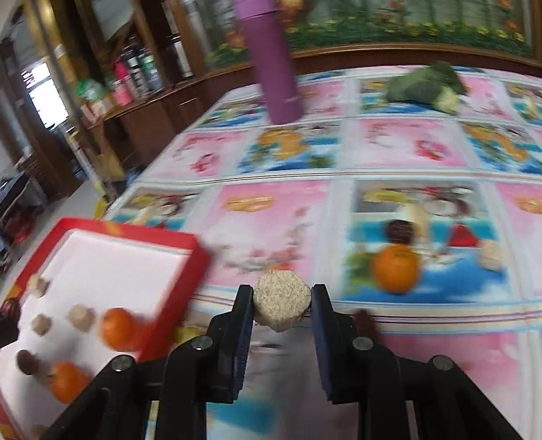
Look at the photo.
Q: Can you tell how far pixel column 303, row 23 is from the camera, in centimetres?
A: 102.2 cm
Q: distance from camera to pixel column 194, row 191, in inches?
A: 12.4 in
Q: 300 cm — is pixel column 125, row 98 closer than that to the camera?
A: Yes
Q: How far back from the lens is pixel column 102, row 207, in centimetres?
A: 204.6 cm
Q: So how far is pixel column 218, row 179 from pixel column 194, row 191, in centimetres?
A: 3.3 cm
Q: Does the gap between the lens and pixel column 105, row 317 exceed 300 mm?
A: No
